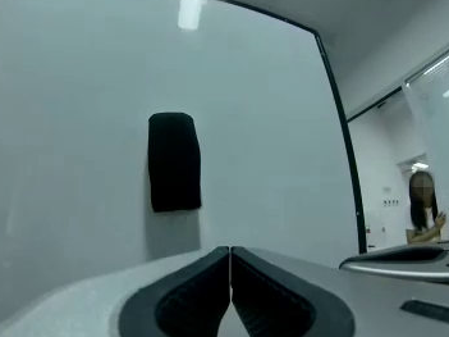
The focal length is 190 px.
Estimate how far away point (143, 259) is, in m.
0.18
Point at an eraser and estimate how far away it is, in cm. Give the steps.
Pixel: (174, 162)
Opposite edges: (172, 113), (175, 210)
Size in pixels = √((175 − 172)² + (210 − 113)²) = 97 px
Real size ≈ 10.9 cm
Distance from the camera = focal length × real size / size in pixels = 190 × 10.9 / 97 = 21.4 cm
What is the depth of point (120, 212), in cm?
19.4
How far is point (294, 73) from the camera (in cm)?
35.9
